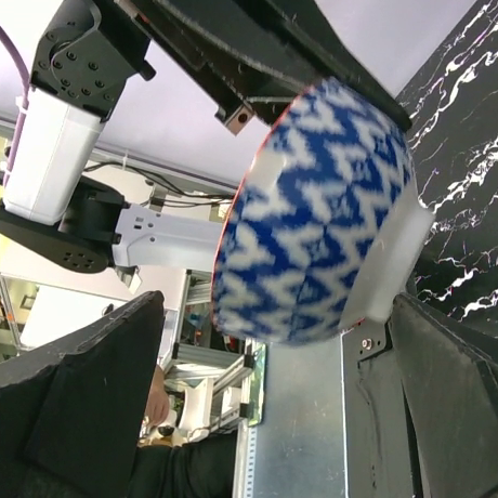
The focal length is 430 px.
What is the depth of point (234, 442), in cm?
100.0
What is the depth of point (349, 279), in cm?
14.1
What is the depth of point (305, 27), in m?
0.17
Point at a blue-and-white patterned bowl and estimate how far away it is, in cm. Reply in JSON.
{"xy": [330, 172], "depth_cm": 13.3}
